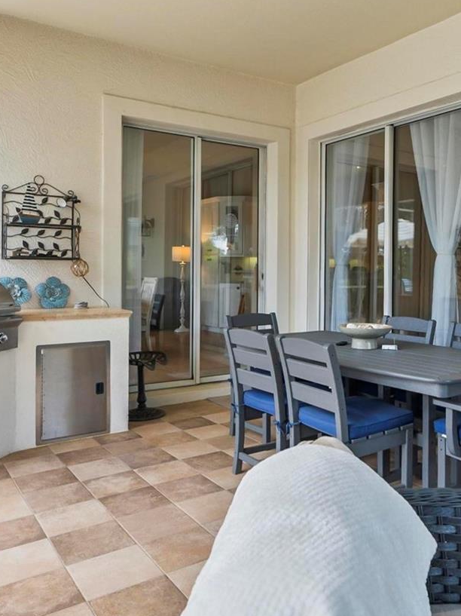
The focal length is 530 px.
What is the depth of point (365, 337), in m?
3.518
